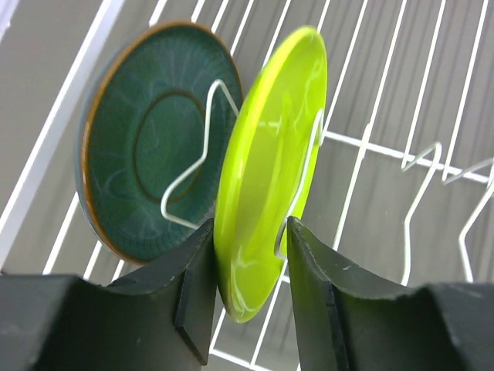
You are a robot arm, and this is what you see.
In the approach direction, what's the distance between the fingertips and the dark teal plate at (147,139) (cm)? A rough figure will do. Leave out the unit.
3

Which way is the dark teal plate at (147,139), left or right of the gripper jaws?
left

